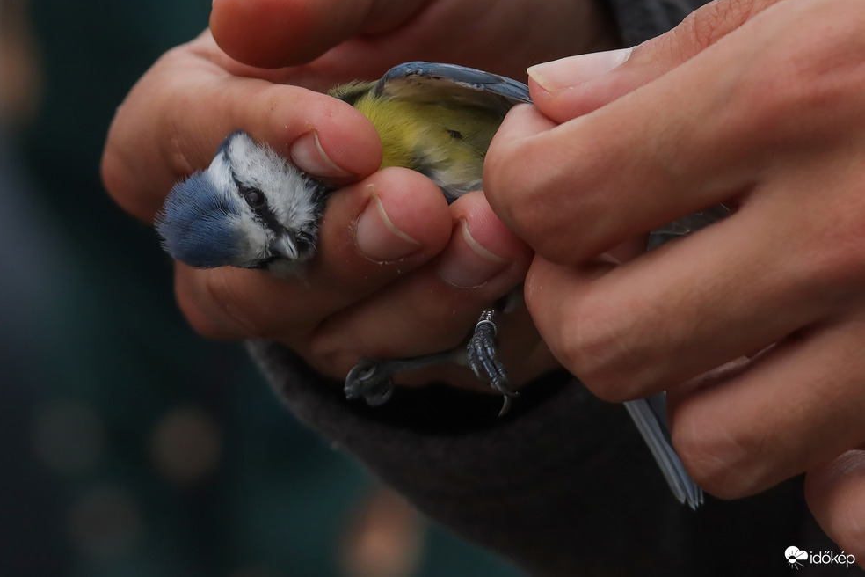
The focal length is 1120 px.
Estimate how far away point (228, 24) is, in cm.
20.4
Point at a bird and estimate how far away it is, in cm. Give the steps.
Position in the image: (416, 138)
Opposite edges: (221, 146), (701, 490)
Size in the image = √((701 − 221)² + (490 − 146)²) = 591 px
Real size ≈ 10.8 cm
Depth = focal length × real size / size in the image = 1120 × 10.8 / 591 = 20.5 cm
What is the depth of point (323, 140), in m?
0.185
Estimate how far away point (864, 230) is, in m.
0.136
